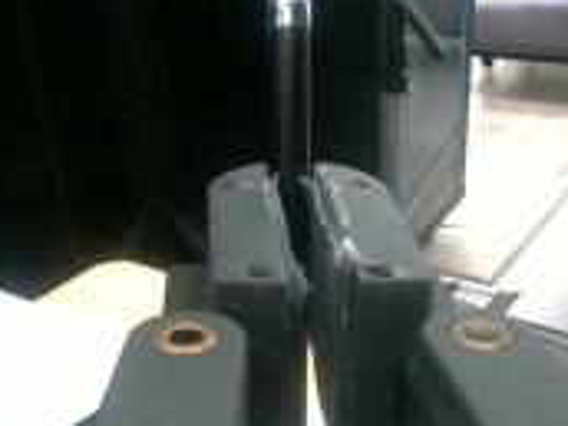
Question: Next, the distance between the spot at pixel (84, 378) and the rod at (292, 54).
Answer: Around 1.1 feet, point to point.

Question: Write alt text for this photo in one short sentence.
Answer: A grey two-jawed gripper has a dark upright rod between its padded fingers.

Question: How far back from the lens is the rod at (292, 54)?
Answer: The rod at (292, 54) sits about 0.4 feet away.

Question: Farther one, the spot at pixel (31, 206) or the spot at pixel (84, 378)?
Answer: The spot at pixel (31, 206) is farther.

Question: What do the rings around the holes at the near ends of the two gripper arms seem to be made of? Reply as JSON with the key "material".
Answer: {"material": "brass-coloured metal"}

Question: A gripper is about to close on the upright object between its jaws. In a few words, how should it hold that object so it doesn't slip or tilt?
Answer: Firmly and evenly, keeping it upright

